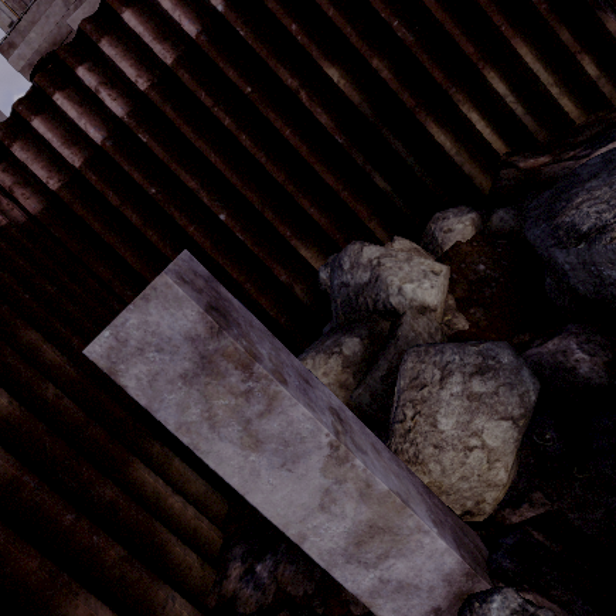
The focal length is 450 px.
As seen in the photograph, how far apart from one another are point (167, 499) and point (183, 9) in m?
6.18

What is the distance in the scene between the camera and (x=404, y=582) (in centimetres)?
279

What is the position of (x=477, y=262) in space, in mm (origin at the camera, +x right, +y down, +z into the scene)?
(1841, -520, 5242)

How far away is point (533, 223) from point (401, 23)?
3.42 meters

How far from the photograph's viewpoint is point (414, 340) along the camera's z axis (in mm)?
4587

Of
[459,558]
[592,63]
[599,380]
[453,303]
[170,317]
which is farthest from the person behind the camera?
[592,63]

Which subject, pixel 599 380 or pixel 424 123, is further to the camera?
pixel 424 123

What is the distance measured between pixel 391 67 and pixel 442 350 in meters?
4.53

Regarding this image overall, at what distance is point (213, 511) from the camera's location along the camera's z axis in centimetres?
545

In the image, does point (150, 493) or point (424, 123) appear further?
point (424, 123)

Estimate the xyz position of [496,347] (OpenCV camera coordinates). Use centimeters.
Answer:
(131, 27, 345)

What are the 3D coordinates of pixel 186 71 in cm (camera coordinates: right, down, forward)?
(-171, -331, 594)

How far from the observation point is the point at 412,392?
3556 mm

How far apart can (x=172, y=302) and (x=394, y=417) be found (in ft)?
6.80

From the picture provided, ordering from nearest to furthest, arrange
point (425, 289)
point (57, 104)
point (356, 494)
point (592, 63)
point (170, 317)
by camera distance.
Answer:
1. point (170, 317)
2. point (356, 494)
3. point (425, 289)
4. point (57, 104)
5. point (592, 63)

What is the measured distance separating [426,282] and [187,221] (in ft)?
11.9

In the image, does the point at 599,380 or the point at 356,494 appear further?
the point at 599,380

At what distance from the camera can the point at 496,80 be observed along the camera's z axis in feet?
20.8

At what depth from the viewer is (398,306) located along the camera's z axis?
187 inches

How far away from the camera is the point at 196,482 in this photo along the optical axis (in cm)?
542

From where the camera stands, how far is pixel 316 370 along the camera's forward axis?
4.89 meters

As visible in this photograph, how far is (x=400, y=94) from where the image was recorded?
6279mm

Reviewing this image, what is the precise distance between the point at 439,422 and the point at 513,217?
128 inches
